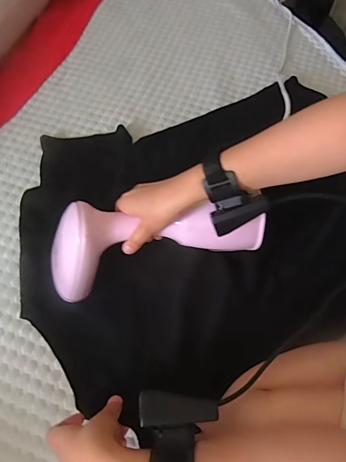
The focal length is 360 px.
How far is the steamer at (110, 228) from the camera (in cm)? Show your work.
Opposite edges: (51, 276), (265, 213)
Actual span ≈ 30.1 cm
Apparent span = √((265 − 51)² + (276 − 213)²) = 223 px
Distance from the camera = focal length × actual span ÷ apparent span = 360 × 30.1 ÷ 223 = 48.6 cm
